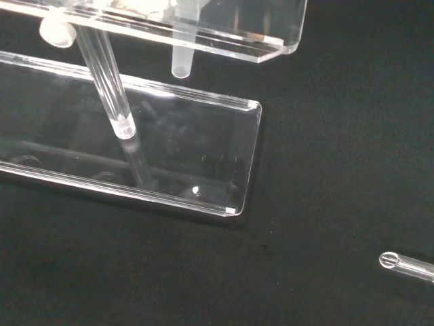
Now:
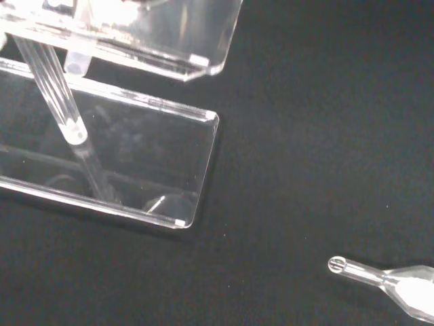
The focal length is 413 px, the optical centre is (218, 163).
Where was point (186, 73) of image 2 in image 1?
[260, 55]
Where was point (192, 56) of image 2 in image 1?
[267, 37]
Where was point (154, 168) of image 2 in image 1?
[199, 162]
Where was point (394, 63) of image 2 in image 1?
out of view
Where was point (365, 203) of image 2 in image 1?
[415, 196]
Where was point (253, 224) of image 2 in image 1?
[300, 217]
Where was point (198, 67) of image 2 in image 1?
[273, 48]
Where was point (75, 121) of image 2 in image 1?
[126, 116]
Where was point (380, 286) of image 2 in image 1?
[432, 280]
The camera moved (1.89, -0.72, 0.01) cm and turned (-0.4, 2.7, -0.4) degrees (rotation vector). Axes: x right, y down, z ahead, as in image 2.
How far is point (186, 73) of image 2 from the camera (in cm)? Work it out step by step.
Match in image 1: (260, 55)
Lens distortion: small
With the camera's turn undone = (260, 55) rotated by (0.4, -2.7, 0.4) degrees = (241, 53)
Parallax in x = 241 - 186 = 55 px
Pixels from centre = 241 - 218 = 23 px
Depth = (focal length * move right - pixels from centre * move ahead) / parallax = (413 * 1.89 - 23 * 0.01) / 55 = (780.57 - 0.23) / 55 = 780.34 / 55 = 14.2 cm
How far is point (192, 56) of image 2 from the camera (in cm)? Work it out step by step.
Match in image 1: (267, 37)
Lens distortion: small
With the camera's turn undone = (267, 37) rotated by (0.4, -2.7, 0.4) degrees = (248, 35)
Parallax in x = 248 - 192 = 56 px
Pixels from centre = 248 - 218 = 30 px
Depth = (focal length * move right - pixels from centre * move ahead) / parallax = (413 * 1.89 - 30 * 0.01) / 56 = (780.57 - 0.3) / 56 = 780.27 / 56 = 13.9 cm
